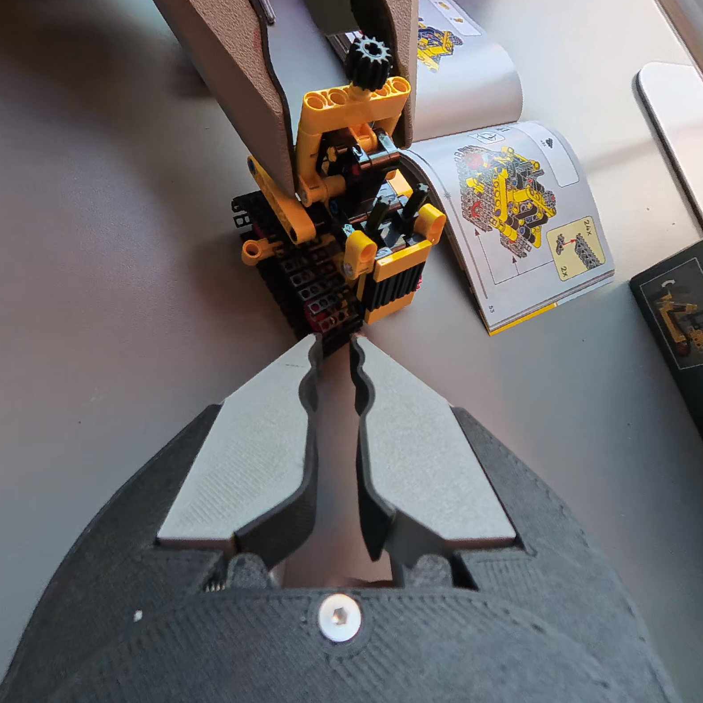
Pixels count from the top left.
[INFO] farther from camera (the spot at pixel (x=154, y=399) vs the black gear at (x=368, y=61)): The spot at pixel (x=154, y=399)
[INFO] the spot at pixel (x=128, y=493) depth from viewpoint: 2.7 inches
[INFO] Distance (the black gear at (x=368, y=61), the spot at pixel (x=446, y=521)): 4.7 inches
